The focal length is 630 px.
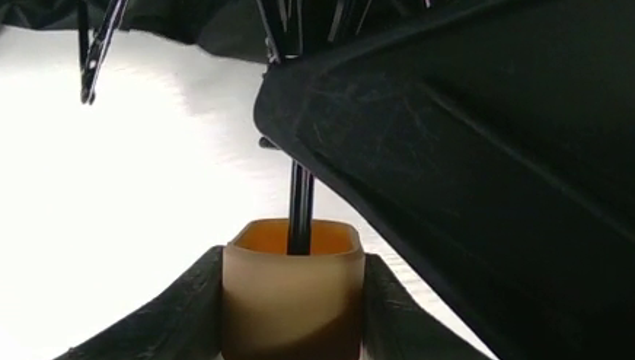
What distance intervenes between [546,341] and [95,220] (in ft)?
0.812

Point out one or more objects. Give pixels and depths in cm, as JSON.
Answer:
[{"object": "shaft", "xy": [300, 198], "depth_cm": 12.5}, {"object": "umbrella handle", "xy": [292, 293], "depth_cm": 12.0}]

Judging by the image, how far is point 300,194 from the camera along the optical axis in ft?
0.408

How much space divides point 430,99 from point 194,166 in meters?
0.208

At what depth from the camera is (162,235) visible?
29.5 centimetres

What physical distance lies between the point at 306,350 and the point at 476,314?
3.7 centimetres

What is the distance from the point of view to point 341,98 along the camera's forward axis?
107mm

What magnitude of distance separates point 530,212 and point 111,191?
0.241 metres

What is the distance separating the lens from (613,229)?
7.8 centimetres

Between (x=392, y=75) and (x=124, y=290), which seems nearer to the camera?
(x=392, y=75)

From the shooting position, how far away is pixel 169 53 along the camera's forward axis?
0.938ft

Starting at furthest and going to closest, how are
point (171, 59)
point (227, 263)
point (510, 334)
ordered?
point (171, 59), point (227, 263), point (510, 334)

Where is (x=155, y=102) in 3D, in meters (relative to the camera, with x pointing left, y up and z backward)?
(0.075, 0.035, -0.289)

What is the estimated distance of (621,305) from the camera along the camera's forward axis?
3.11 inches

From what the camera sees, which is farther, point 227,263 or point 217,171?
point 217,171

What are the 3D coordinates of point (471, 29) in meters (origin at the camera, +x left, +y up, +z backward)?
(-0.022, 0.021, -0.091)

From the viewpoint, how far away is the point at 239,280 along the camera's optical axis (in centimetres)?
12.2

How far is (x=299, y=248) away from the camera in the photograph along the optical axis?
12.7 centimetres
